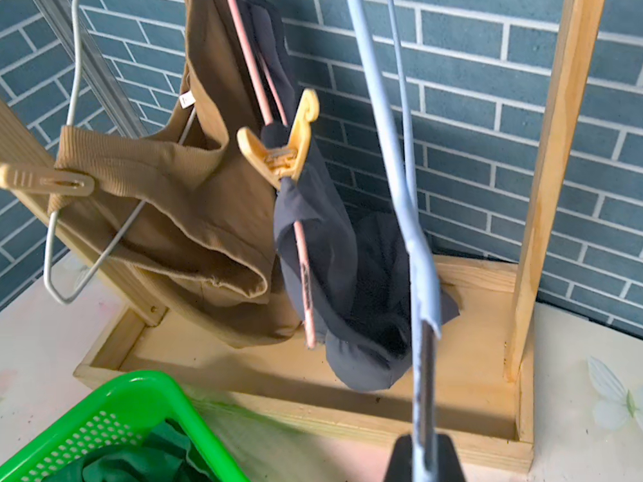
estimated depth of point (589, 186)	43 cm.
point (359, 133) z-depth	59 cm.
nearer to lens (point (188, 255) / point (130, 458))	Point (188, 255).
direct distance point (371, 419)–point (188, 255)	26 cm.
point (237, 103) depth from viewpoint	43 cm.
point (492, 13) observed depth	37 cm.
point (371, 419) distance from viewpoint	51 cm.
